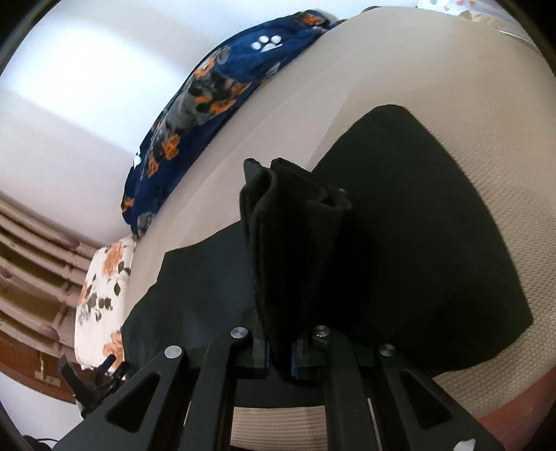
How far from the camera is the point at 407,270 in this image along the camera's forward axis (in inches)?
3.72

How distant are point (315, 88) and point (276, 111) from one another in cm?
7.4

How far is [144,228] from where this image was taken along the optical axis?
0.67 meters

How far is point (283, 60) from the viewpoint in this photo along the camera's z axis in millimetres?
364

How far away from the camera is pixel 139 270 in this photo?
58.0 cm

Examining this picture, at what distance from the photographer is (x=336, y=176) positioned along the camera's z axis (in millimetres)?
145

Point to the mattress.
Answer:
(400, 69)

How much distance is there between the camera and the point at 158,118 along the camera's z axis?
1.739 feet

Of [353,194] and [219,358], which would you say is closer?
[219,358]

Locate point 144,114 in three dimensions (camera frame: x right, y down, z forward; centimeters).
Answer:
(-43.4, -39.7, 51.5)

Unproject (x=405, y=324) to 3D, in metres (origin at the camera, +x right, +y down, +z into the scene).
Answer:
(0.064, 0.044, 0.086)

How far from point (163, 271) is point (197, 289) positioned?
0.14 m

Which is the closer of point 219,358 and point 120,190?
point 219,358

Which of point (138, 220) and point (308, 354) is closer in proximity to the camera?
point (308, 354)

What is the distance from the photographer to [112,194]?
0.73m

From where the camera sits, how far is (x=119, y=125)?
511 mm

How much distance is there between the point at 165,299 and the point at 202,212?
0.15 metres

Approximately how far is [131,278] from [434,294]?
33.25 inches
